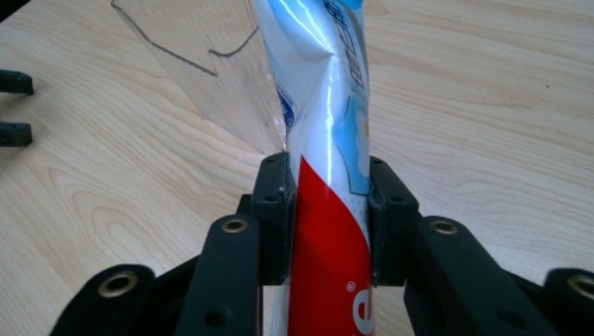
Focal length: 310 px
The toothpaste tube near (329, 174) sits 77 millimeters from the camera.
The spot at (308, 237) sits 77 millimeters from the camera.
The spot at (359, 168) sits 79 millimeters from the camera.
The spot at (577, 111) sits 198 millimeters from the camera.
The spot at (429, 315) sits 65 millimeters from the camera.
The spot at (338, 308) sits 73 millimeters from the camera.
